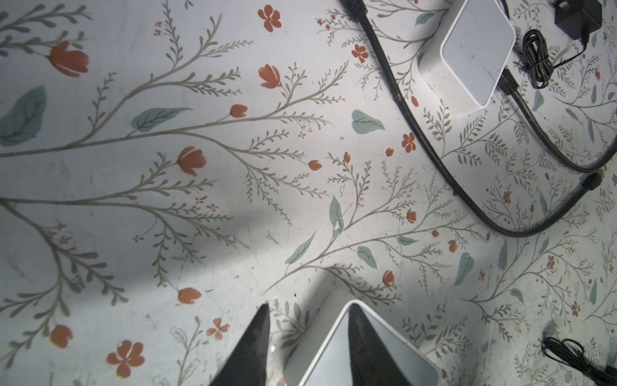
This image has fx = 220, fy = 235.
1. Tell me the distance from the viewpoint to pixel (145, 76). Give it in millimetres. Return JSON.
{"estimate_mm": 125}
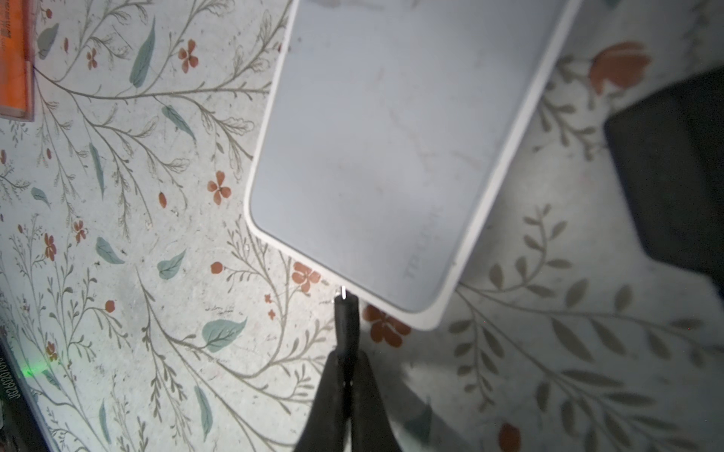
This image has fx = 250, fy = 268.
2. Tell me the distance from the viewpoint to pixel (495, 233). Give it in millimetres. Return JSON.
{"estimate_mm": 77}
